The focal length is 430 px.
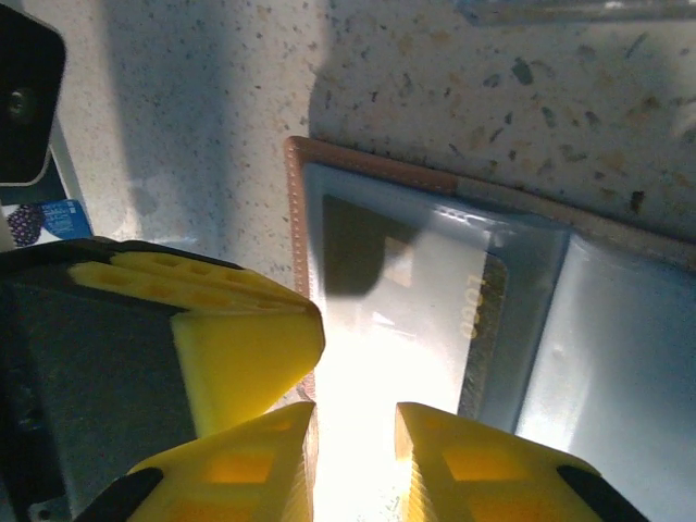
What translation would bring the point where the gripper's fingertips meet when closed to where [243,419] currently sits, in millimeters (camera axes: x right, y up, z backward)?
(-26, -1, -6)

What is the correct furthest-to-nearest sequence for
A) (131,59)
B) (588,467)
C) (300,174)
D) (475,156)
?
(131,59)
(300,174)
(475,156)
(588,467)

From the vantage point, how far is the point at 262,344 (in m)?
0.101

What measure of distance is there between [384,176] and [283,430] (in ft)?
0.205

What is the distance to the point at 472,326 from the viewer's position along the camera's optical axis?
0.291 feet

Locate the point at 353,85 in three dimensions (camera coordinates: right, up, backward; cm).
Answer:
(0.1, 4.5, -10.6)

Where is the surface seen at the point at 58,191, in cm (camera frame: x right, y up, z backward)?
(-31.6, 8.0, -45.7)

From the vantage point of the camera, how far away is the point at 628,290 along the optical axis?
66 mm

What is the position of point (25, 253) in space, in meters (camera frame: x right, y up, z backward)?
(-0.086, 0.003, -0.112)

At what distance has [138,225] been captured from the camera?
0.299 metres

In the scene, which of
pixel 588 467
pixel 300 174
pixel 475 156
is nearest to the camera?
pixel 588 467

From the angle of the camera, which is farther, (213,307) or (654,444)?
(213,307)

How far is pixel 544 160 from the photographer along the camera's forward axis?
0.255ft

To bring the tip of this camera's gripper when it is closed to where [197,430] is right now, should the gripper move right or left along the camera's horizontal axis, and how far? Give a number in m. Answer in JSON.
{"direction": "left", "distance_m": 0.035}

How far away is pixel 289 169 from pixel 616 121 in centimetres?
9.4

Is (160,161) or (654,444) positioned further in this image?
(160,161)

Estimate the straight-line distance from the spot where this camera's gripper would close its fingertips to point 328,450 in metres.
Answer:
0.096

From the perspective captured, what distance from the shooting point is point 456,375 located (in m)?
0.097

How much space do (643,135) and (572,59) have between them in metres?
0.017

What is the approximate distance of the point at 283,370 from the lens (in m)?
0.106

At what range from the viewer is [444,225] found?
3.39 inches

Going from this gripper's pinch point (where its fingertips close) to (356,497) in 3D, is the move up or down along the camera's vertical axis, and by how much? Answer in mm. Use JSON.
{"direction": "down", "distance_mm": 67}

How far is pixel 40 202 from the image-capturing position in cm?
41.4

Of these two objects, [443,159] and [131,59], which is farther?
[131,59]

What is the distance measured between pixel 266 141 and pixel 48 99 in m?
0.062

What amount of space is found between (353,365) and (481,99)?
0.270 feet

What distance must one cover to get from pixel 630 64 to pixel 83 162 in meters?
0.410
